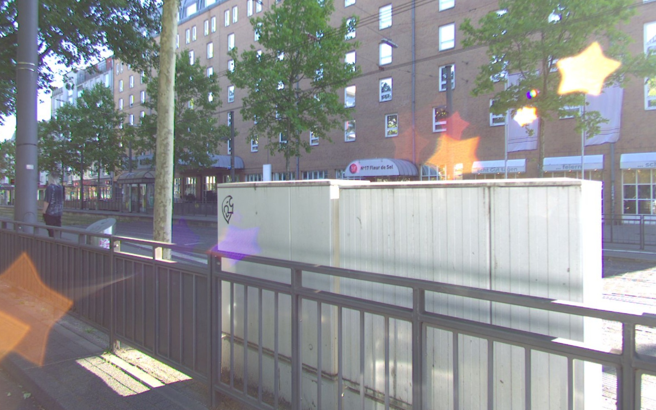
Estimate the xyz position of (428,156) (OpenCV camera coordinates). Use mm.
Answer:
(7024, -3390, 30792)

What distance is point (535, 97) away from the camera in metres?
14.5

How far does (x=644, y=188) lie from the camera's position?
26916 mm

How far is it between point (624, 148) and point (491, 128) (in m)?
6.95

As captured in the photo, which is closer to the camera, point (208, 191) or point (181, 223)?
point (181, 223)

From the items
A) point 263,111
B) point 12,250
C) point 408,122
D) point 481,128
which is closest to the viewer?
point 12,250

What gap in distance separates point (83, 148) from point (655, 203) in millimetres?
42437

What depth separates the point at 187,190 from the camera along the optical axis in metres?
50.5

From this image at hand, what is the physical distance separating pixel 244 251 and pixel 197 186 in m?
38.3

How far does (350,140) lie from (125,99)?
137 ft

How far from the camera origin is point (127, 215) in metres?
29.9

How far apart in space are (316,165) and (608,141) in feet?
71.7

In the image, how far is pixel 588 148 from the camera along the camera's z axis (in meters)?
24.9

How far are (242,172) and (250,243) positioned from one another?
3019 centimetres

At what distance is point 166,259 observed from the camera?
9.40m

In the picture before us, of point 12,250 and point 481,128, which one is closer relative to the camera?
point 12,250

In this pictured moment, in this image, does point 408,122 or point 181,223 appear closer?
point 181,223

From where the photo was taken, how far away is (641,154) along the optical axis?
23.5 metres

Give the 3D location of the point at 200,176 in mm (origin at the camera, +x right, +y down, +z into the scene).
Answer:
(-14806, -3178, 48149)

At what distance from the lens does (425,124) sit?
30877 millimetres

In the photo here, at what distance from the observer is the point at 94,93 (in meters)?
36.6

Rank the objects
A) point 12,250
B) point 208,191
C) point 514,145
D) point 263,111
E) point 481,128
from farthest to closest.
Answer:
point 208,191, point 481,128, point 514,145, point 263,111, point 12,250

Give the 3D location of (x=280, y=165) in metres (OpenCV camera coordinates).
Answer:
(-4.54, -3.64, 40.01)
